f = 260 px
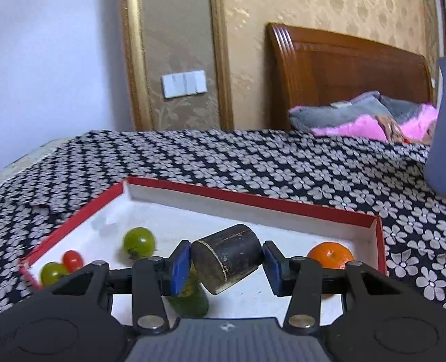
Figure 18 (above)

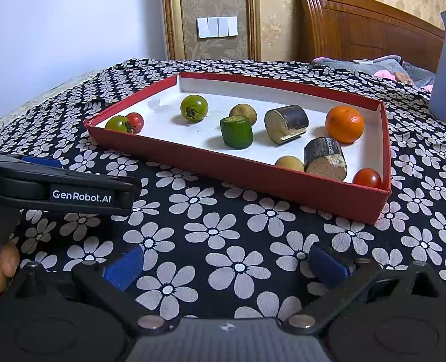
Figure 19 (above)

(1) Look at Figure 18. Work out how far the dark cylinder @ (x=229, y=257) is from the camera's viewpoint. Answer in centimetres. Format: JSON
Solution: {"value_cm": 12.2}
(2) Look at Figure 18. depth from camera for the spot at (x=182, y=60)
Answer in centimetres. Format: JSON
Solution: {"value_cm": 91.6}
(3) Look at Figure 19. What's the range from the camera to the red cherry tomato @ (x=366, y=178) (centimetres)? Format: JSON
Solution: {"value_cm": 17.3}
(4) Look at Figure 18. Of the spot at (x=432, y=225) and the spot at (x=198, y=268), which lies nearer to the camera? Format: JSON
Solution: {"value": "spot at (x=198, y=268)"}
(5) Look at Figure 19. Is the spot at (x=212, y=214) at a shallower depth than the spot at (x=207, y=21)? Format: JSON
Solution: {"value": true}
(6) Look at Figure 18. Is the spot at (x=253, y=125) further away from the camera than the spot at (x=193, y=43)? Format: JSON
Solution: {"value": true}
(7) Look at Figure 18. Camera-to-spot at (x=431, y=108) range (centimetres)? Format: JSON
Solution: {"value_cm": 121.9}
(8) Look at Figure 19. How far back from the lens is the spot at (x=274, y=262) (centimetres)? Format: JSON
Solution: {"value_cm": 14.3}
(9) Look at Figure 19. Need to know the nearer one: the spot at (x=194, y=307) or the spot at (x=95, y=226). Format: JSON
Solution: {"value": "spot at (x=194, y=307)"}
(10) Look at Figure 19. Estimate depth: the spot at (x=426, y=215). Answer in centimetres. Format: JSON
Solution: {"value_cm": 16.1}
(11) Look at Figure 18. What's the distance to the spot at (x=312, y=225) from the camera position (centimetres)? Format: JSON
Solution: {"value_cm": 24.7}
